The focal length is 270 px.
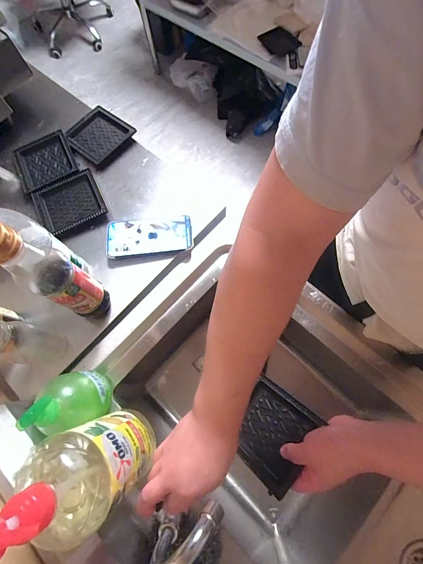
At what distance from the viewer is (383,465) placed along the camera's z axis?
317 millimetres

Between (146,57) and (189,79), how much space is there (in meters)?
0.618

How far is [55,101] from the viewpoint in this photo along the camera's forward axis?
0.766 meters

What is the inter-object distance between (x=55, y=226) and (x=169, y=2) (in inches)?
76.07

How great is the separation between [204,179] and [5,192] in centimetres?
128.7

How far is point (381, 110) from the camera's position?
16.5cm

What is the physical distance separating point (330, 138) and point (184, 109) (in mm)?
2155

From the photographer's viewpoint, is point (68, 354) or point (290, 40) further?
point (290, 40)

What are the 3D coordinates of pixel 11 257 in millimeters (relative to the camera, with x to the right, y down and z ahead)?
(-219, -26, 298)

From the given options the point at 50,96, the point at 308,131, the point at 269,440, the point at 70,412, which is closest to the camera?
the point at 308,131

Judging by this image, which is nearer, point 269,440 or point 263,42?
point 269,440

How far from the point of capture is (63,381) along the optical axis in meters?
0.404

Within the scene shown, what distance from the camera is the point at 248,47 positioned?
4.658 feet

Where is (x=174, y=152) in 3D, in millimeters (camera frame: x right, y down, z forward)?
(-251, -888, 1874)

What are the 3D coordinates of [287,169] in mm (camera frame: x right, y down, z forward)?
(58, -86, 210)

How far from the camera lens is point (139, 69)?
7.244ft

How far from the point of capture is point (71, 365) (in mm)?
480

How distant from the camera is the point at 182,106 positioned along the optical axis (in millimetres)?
1985

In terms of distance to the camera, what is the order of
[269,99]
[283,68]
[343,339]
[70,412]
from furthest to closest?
1. [269,99]
2. [283,68]
3. [343,339]
4. [70,412]

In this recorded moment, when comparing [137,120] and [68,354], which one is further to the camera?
[137,120]

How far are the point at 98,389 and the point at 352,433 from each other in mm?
369

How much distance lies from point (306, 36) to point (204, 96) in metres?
0.753

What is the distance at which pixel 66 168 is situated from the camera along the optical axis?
2.037 feet
